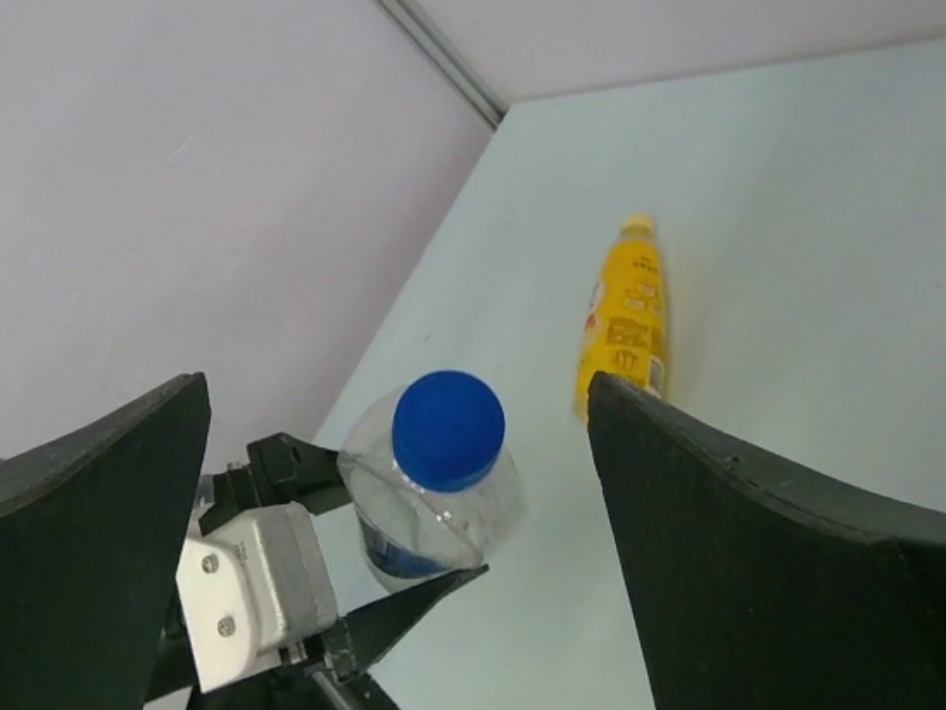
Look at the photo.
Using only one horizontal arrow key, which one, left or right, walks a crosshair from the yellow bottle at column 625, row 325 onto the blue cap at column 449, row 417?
left
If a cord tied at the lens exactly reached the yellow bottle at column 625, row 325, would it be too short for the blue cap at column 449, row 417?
no
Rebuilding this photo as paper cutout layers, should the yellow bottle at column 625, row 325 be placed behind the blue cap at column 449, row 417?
yes
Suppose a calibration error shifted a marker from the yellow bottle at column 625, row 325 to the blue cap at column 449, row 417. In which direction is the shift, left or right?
left
